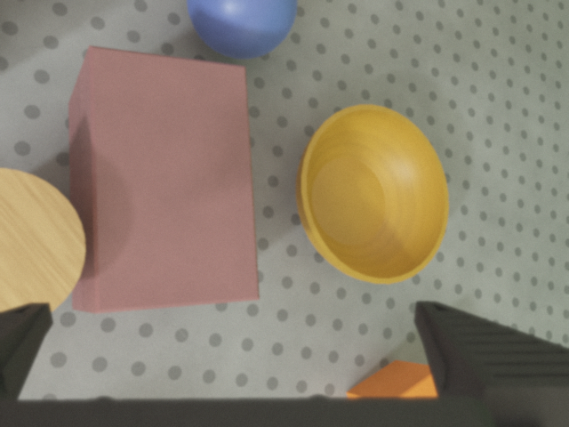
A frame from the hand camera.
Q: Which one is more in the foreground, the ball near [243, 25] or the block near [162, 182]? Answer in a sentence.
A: Between the block near [162, 182] and the ball near [243, 25], the nearer to the camera turns out to be the block.
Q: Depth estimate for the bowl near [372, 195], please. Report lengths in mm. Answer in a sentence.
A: The range from the camera to the bowl near [372, 195] is 334 millimetres.
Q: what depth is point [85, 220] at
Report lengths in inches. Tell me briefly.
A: Looking through the camera, point [85, 220] is about 8.3 inches away.
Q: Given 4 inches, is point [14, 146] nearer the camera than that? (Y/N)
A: N.
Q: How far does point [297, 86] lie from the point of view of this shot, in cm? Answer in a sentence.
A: From the viewpoint of this photo, point [297, 86] is 32.4 centimetres away.
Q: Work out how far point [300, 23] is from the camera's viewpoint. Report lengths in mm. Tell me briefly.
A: The camera sees point [300, 23] at a depth of 331 millimetres.
